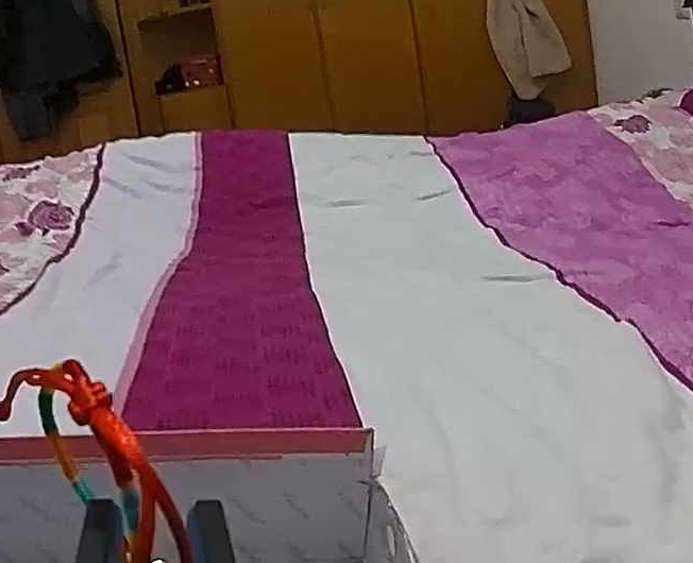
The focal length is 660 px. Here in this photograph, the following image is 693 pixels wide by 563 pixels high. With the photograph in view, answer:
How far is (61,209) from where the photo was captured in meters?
1.080

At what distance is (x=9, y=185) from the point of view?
1.162 meters

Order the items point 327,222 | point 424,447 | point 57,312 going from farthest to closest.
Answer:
point 327,222
point 57,312
point 424,447

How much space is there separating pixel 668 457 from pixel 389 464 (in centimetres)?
18.3

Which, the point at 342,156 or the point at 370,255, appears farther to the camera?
the point at 342,156

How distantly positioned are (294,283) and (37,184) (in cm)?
70.6

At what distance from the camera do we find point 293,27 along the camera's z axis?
245.7cm

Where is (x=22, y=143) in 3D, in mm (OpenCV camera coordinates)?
(-1584, -736, 2957)

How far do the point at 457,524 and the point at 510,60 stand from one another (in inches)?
97.06

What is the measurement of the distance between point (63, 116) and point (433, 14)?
5.968 ft

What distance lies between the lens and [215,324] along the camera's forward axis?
24.41 inches

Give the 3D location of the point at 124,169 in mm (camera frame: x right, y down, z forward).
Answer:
(-417, -222, 1196)

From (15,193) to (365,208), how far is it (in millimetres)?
666

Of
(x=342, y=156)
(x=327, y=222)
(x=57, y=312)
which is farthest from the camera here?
(x=342, y=156)

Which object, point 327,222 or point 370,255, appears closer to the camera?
point 370,255

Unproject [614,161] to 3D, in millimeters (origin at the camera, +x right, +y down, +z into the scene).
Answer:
(523, -231, 1161)

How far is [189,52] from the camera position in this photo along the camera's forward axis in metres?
2.856

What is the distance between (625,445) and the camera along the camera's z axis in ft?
1.254

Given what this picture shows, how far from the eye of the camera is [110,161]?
121.9 centimetres

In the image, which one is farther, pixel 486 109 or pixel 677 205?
pixel 486 109

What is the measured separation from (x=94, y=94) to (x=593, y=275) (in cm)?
280.1

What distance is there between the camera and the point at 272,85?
251.6 centimetres

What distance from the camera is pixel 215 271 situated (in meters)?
0.807
